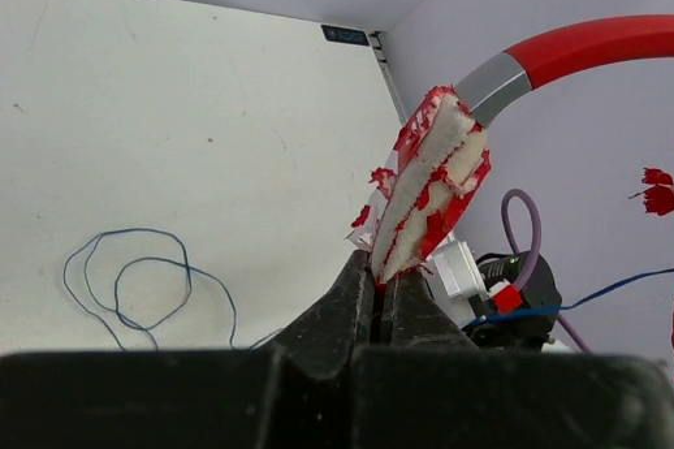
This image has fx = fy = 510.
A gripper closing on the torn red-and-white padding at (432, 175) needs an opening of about 2.1 cm.
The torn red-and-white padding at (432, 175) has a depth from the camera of 11.2 cm.
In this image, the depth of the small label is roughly 92.6 cm.
